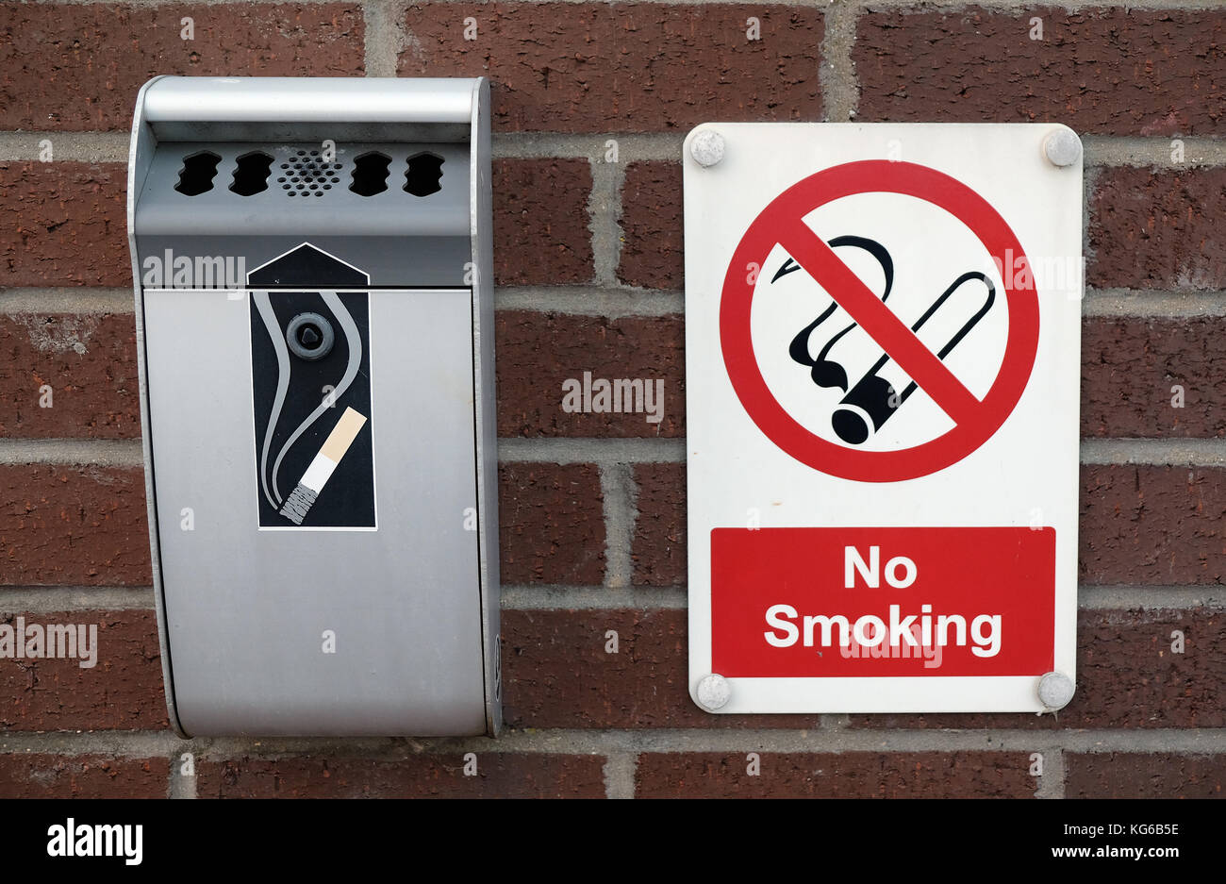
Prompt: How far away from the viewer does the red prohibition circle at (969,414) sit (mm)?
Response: About 599 millimetres.

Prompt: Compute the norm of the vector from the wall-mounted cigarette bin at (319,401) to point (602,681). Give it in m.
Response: Somewhere around 0.218 metres.

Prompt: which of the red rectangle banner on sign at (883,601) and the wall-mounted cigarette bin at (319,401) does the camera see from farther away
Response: the red rectangle banner on sign

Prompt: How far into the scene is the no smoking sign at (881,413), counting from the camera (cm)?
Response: It's roughly 59.8 centimetres from the lens.

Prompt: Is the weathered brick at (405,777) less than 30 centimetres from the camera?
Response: No

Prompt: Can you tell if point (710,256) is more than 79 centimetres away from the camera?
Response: No

